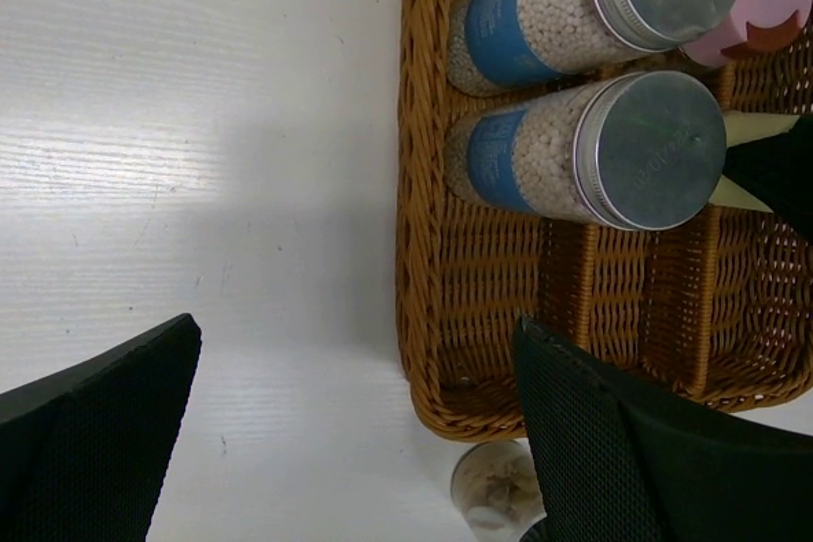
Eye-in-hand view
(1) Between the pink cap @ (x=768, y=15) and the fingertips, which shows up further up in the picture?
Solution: the pink cap @ (x=768, y=15)
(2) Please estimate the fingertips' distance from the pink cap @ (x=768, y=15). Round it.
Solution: 10 in
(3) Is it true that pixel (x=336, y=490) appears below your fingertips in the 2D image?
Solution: yes
